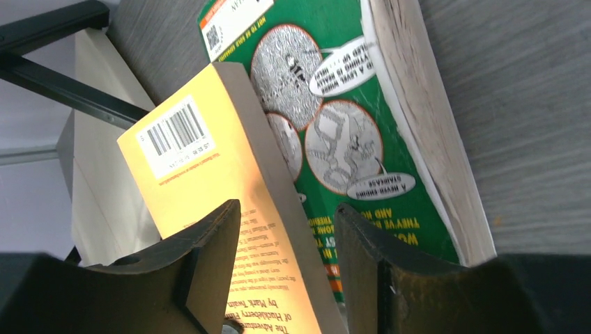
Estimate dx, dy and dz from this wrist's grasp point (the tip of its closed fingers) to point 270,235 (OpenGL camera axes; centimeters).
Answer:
(-0.8, -1.6, -0.7)

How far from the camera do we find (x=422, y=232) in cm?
12.0

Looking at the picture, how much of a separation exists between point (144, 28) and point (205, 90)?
0.201 meters

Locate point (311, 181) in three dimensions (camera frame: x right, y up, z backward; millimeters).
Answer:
(10, -6, -156)

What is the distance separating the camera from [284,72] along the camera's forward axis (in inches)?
6.12

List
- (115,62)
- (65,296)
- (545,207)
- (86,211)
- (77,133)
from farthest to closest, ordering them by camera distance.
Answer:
(86,211)
(77,133)
(115,62)
(545,207)
(65,296)

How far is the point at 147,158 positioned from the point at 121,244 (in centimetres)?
28.0

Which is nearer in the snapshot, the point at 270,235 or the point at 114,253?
the point at 270,235

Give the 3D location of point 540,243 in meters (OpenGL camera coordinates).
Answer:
(0.098, -0.029, -0.117)

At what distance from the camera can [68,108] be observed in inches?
22.52

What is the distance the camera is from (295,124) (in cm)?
15.7

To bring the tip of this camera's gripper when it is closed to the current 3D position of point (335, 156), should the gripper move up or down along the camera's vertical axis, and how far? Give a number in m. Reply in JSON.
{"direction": "up", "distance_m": 0.025}

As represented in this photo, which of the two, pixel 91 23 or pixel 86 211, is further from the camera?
pixel 86 211

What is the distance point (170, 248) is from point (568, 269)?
0.085 m

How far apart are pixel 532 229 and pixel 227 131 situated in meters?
0.141

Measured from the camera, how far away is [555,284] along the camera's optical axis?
0.032 metres

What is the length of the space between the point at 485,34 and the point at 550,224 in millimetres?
78

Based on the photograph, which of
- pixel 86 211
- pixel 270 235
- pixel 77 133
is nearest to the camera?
pixel 270 235

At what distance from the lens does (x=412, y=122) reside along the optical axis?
4.54 inches

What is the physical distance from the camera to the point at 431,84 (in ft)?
0.404

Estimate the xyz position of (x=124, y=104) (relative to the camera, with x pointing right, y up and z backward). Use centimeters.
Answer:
(-14.6, 5.8, -26.1)

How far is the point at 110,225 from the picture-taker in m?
0.428

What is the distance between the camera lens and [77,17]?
311 millimetres

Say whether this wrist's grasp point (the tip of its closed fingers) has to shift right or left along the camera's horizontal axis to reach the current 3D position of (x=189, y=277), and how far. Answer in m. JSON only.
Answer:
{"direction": "left", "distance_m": 0.023}

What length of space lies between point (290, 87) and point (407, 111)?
63 millimetres

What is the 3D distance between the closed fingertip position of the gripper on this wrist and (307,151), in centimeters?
3.1

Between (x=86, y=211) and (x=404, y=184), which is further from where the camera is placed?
(x=86, y=211)
